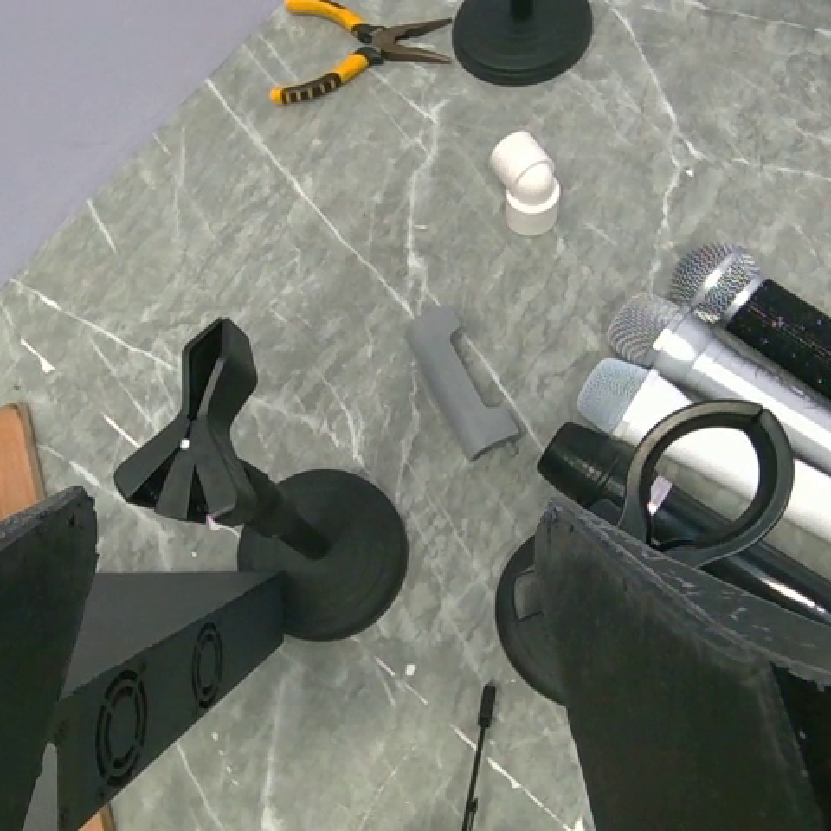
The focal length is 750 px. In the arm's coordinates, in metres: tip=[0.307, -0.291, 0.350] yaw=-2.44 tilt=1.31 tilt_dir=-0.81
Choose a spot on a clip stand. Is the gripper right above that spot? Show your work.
Clip stand: at (324, 527)
Going straight down, the gripper lands at: (438, 669)
Gap right in the image ~ -0.067 m
Gap up in the image ~ 0.084 m
Image right, in the arm's axes = (cos(yaw), sin(yaw)) = (cos(-2.44), sin(-2.44)) = (-0.764, -0.645)
Image up, in the arm's axes = (-sin(yaw), cos(yaw)) = (0.645, -0.764)
Move = gap right * image right + gap up * image up = -0.067 * (-0.764, -0.645) + 0.084 * (0.645, -0.764) = (0.105, -0.021) m
Target = tip + move = (0.307, -0.291) + (0.105, -0.021) = (0.412, -0.312) m
Distance to move = sqrt(0.105**2 + (-0.021)**2) = 0.107 m
Lined up (within 0.02 m)? 0.107 >= 0.02, so no
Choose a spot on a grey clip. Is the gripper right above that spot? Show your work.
Grey clip: at (483, 425)
Going straight down, the gripper lands at: (438, 669)
Gap right in the image ~ 0.035 m
Gap up in the image ~ 0.146 m
Image right, in the arm's axes = (cos(yaw), sin(yaw)) = (cos(-2.44), sin(-2.44)) = (-0.764, -0.645)
Image up, in the arm's axes = (-sin(yaw), cos(yaw)) = (0.645, -0.764)
Move = gap right * image right + gap up * image up = 0.035 * (-0.764, -0.645) + 0.146 * (0.645, -0.764) = (0.067, -0.134) m
Target = tip + move = (0.307, -0.291) + (0.067, -0.134) = (0.374, -0.425) m
Distance to move = sqrt(0.067**2 + (-0.134)**2) = 0.150 m
Lined up (within 0.02 m)? 0.150 >= 0.02, so no
